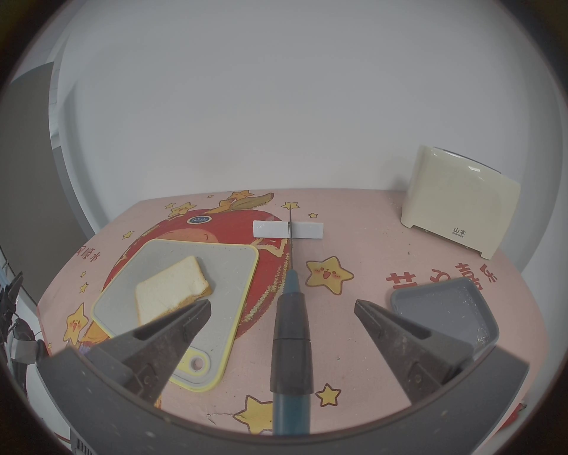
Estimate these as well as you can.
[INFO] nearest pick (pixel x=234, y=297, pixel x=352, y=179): pixel x=234, y=297
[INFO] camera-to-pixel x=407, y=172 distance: 0.36 m
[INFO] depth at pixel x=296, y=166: 0.39 m
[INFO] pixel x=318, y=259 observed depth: 0.20 m
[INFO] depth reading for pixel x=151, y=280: 0.16 m
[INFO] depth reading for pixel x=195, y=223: 0.30 m
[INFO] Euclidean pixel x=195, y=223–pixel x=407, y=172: 0.57 m
